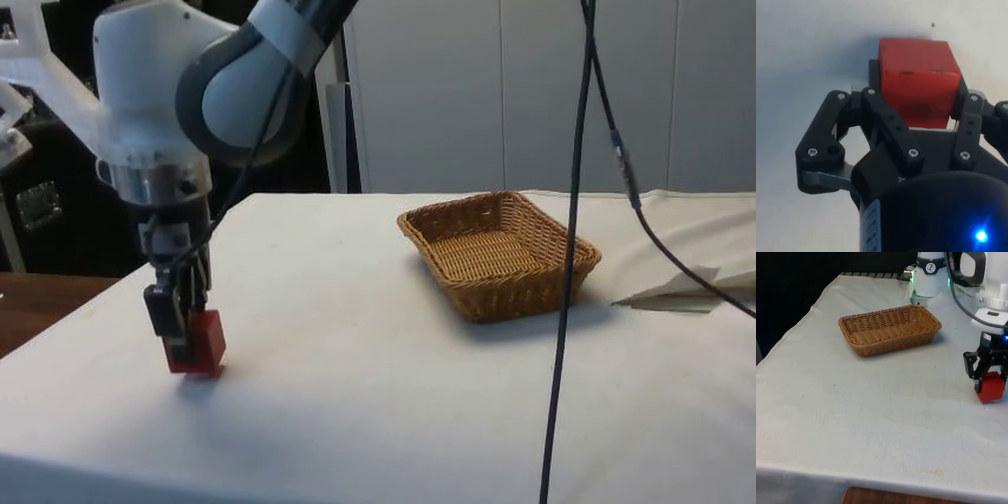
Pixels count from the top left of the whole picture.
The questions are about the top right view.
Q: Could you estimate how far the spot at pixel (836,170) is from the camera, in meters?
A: Roughly 0.152 meters from the viewpoint.
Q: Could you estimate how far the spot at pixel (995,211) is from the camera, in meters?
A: Roughly 0.111 meters from the viewpoint.
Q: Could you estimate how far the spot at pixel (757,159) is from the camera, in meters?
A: Roughly 0.339 meters from the viewpoint.
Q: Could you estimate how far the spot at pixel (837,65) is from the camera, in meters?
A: Roughly 0.283 meters from the viewpoint.
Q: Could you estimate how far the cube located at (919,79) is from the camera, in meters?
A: Roughly 0.198 meters from the viewpoint.
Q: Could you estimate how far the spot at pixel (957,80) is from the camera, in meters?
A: Roughly 0.199 meters from the viewpoint.
